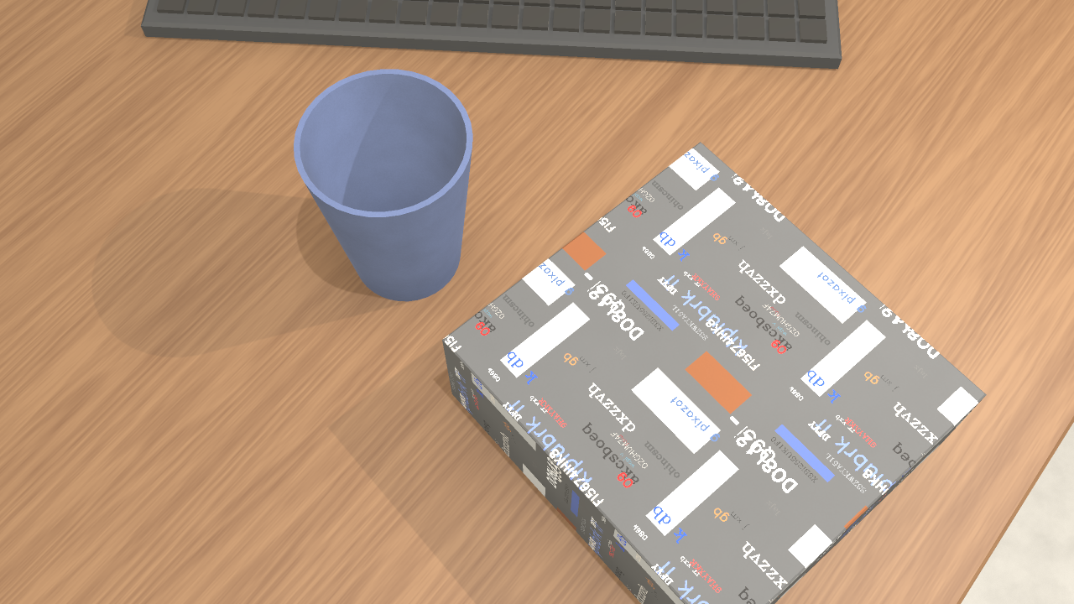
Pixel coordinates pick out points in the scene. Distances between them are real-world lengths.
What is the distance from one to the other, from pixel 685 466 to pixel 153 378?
293mm

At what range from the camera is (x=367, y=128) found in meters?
0.59

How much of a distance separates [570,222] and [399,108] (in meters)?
0.13

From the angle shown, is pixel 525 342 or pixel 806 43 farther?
pixel 806 43

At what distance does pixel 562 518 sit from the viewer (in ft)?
1.90

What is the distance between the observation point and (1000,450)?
0.59m

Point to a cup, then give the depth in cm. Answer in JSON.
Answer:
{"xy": [388, 168], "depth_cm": 62.4}

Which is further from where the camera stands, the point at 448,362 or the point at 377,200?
the point at 377,200

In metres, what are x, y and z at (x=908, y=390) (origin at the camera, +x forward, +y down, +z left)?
(0.533, 0.042, -0.174)

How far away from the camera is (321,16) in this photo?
2.312ft

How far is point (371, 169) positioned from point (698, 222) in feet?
0.59

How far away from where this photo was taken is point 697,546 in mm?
500

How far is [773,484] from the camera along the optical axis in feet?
1.68

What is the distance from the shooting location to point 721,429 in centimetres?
52.5

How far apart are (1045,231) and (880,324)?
172 millimetres

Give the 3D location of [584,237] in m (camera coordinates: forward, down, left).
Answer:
(0.571, -0.032, -0.024)

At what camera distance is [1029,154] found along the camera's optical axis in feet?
2.22

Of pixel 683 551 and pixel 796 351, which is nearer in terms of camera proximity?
pixel 683 551
